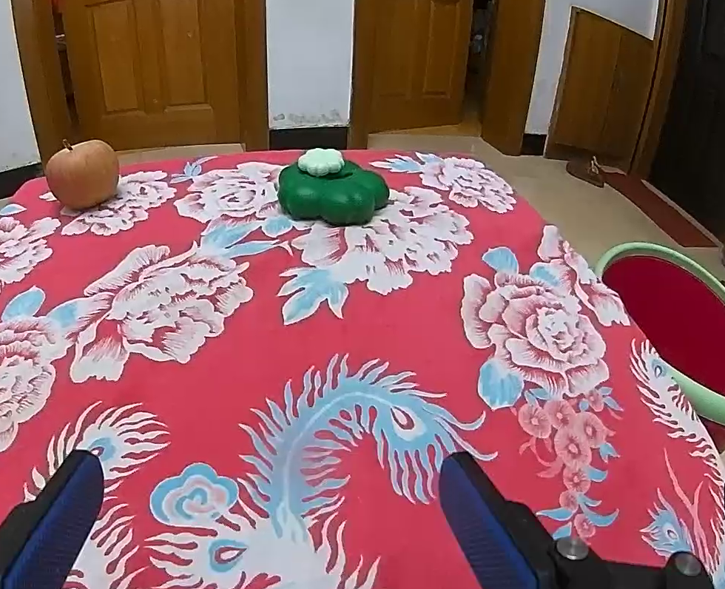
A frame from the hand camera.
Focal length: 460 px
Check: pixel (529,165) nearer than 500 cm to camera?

yes

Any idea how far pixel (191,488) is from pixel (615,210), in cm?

228.0 cm

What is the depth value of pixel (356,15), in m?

1.625 m

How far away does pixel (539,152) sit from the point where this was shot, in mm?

2359 mm

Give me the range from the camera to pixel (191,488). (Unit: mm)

174 mm

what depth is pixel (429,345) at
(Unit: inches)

10.5 in

